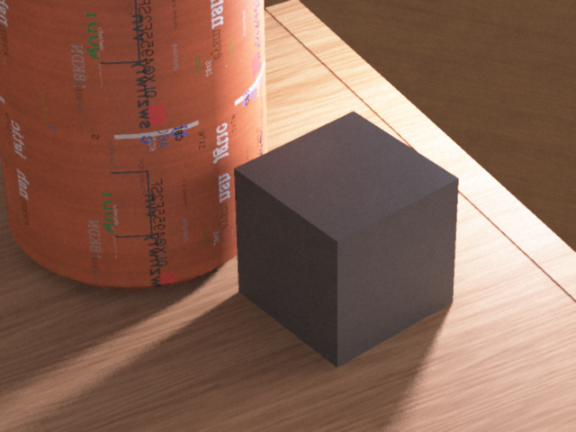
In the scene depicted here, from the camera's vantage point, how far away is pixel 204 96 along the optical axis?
0.586 meters

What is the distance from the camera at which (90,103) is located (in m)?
0.578

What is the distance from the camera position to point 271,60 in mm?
740

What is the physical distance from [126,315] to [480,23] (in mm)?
3062

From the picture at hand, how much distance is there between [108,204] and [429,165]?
0.333 feet

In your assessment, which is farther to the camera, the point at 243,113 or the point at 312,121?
the point at 312,121

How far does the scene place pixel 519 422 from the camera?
1.887 feet

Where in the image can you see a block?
(346, 236)

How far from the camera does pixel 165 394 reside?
0.587 meters

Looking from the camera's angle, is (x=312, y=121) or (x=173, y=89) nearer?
(x=173, y=89)

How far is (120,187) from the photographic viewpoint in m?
0.596

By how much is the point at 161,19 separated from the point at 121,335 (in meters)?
0.108

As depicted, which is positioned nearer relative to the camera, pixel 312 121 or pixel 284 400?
pixel 284 400

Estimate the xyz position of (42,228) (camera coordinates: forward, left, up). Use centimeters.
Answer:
(61.8, 7.9, -0.4)

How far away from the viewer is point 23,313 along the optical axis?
2.032 ft

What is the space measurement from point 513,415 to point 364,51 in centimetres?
299.7

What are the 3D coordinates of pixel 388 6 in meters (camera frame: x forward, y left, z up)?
(3.680, -0.193, 0.403)

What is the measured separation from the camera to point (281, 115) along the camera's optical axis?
709 millimetres
